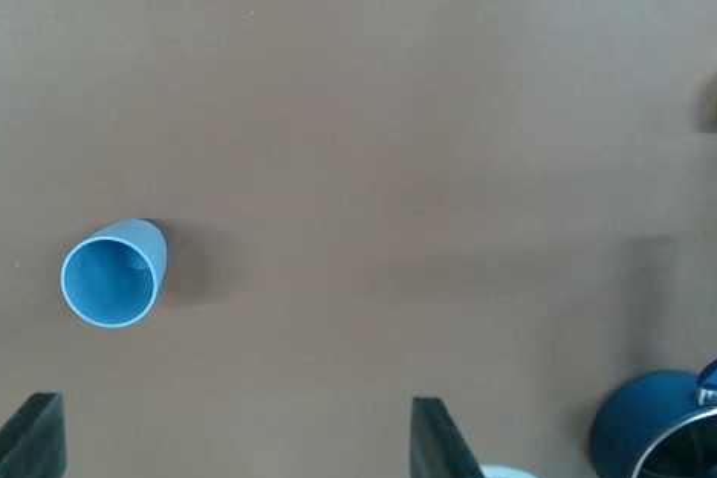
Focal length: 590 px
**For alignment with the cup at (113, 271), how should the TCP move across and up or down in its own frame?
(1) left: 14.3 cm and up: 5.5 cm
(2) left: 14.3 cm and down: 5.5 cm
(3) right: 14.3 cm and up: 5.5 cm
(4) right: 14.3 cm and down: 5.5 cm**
(2)

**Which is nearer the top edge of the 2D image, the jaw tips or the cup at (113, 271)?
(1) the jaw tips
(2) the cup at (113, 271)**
(2)

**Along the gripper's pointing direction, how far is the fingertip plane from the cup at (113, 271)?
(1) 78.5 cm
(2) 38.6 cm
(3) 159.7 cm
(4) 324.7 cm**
(2)

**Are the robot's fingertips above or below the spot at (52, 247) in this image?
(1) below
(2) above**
(1)

